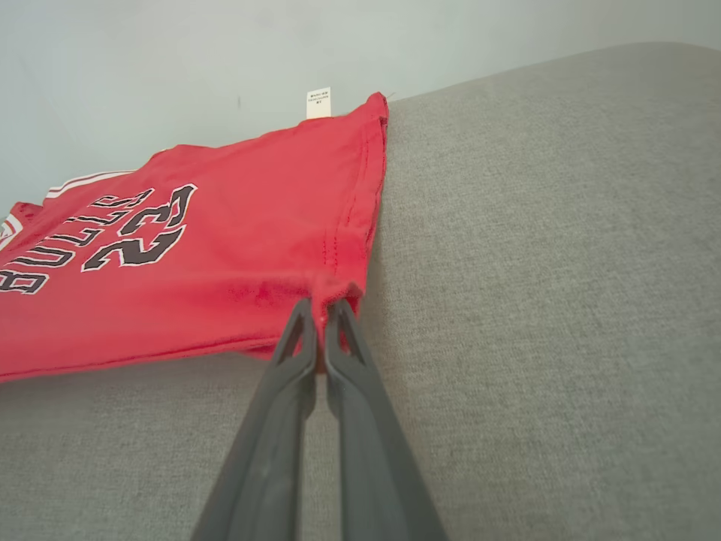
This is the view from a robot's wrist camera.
Work out whether pixel 82,96 or pixel 324,431 is the more distant one.
Answer:
pixel 82,96
What's the camera's distance to pixel 570,138?
Answer:
249 mm
dist pixel 684,322 to pixel 629,215?
Answer:
65 mm
How far does pixel 691,128 sit from pixel 570,138?
Answer:
69 mm
What distance is pixel 692,204 from the camera at?
Answer:
190 mm
pixel 629,215 vs pixel 691,128, which is further away
Answer:
pixel 691,128
What's the z-distance of pixel 684,322 from the camera?
Answer:
148 mm
How far do you reckon pixel 692,204 is from pixel 82,96?
Answer:
683 mm
